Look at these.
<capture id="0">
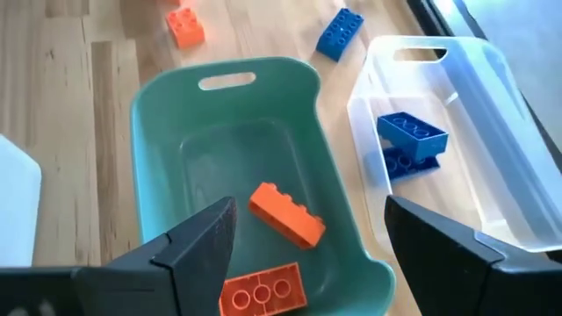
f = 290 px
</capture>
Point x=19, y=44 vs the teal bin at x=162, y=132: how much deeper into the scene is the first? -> 50 millimetres
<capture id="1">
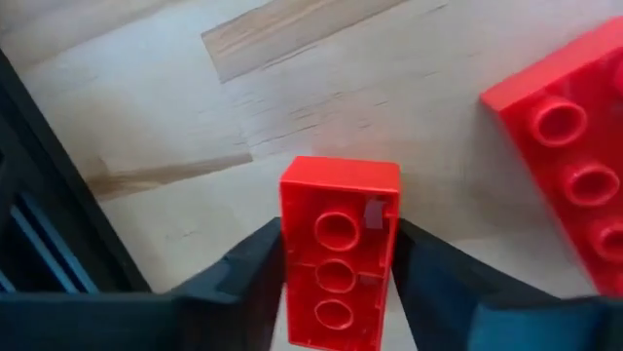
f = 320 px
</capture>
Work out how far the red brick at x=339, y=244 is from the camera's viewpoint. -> 87 millimetres
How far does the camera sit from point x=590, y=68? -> 67 millimetres
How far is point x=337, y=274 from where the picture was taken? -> 94 millimetres
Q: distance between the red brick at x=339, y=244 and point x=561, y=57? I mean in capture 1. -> 72 millimetres
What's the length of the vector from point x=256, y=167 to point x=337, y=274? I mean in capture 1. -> 48 millimetres
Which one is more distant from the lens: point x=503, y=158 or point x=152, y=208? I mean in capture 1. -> point x=152, y=208
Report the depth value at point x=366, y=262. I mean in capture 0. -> 206 millimetres
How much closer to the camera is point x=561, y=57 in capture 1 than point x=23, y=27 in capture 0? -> 221 millimetres
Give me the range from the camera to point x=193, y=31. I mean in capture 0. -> 307 millimetres
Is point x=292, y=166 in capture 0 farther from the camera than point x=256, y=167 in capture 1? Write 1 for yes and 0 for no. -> 1
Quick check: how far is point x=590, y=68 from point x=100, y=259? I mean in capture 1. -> 183 millimetres
